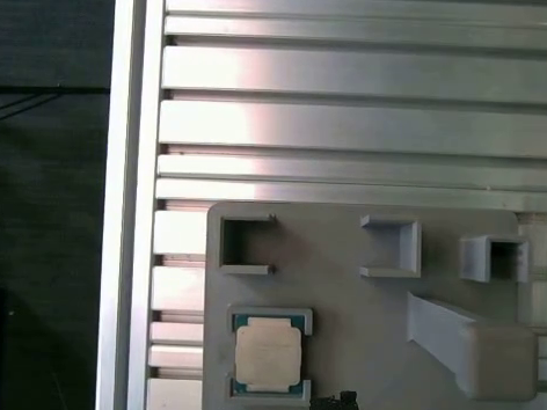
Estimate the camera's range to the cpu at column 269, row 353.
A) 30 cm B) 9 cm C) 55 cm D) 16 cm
A)
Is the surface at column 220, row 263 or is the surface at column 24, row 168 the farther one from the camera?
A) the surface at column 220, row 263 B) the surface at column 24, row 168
B)
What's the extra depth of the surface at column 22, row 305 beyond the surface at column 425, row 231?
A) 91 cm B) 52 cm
A)
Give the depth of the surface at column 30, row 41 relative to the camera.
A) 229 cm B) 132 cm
B)
